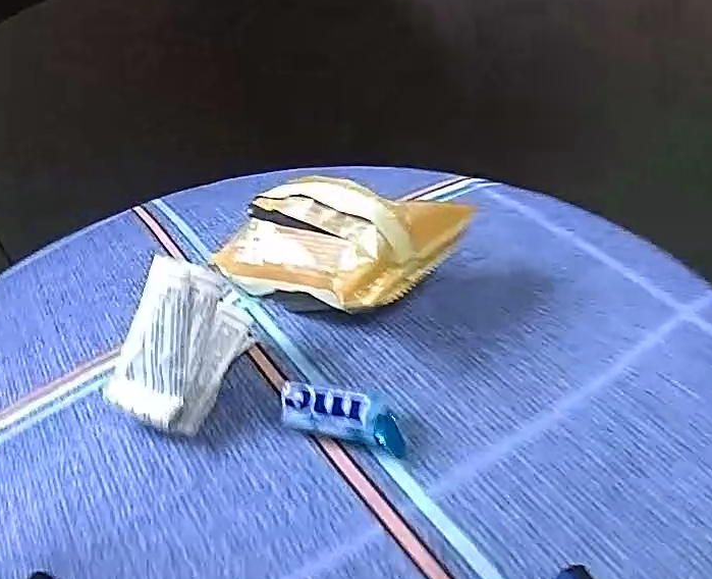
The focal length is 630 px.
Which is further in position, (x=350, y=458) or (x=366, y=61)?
(x=366, y=61)

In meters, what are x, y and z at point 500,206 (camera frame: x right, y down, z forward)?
(0.082, -0.049, 0.352)

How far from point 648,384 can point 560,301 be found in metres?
0.062

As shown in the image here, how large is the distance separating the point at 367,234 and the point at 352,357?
0.056m

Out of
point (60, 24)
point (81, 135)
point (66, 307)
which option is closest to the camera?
point (66, 307)

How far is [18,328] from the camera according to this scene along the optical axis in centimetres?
34.5

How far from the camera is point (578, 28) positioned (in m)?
0.859

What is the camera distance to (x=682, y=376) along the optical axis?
0.775 feet

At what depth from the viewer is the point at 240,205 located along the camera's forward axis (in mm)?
400

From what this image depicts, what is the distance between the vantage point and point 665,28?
31.17 inches

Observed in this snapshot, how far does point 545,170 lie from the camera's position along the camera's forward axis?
1.038 metres

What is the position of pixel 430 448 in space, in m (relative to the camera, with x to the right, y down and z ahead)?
(0.029, 0.060, 0.232)

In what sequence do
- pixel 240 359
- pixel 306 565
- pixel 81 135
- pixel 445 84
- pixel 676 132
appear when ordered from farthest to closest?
pixel 445 84 → pixel 676 132 → pixel 81 135 → pixel 240 359 → pixel 306 565

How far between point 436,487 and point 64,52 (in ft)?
2.142

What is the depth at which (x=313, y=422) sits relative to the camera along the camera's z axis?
23.5cm

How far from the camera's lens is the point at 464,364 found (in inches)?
10.39

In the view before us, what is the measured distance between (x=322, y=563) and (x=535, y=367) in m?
0.120

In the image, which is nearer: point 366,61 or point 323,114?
point 366,61

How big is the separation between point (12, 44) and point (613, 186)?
2.968ft

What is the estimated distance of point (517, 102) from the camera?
98.2 centimetres

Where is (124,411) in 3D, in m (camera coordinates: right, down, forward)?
(-0.108, 0.055, 0.275)

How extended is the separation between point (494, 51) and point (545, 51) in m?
0.083

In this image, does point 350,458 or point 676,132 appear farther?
point 676,132
